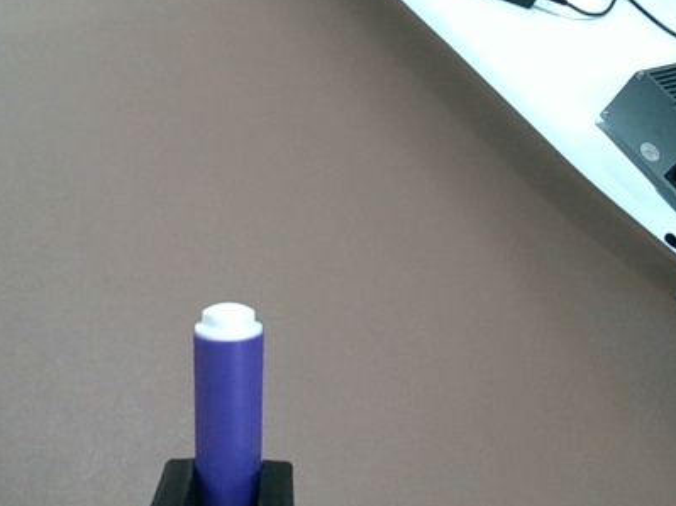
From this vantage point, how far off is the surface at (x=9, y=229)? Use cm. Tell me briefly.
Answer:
Looks like 33.7 cm.
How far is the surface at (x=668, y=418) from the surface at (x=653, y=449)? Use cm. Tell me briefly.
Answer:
It comes to 2.6 cm.
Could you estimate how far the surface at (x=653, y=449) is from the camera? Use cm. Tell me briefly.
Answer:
Depth: 39.4 cm.
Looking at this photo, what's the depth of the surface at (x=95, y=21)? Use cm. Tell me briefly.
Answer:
About 45.3 cm from the camera.
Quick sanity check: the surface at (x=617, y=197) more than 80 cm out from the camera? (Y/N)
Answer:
N
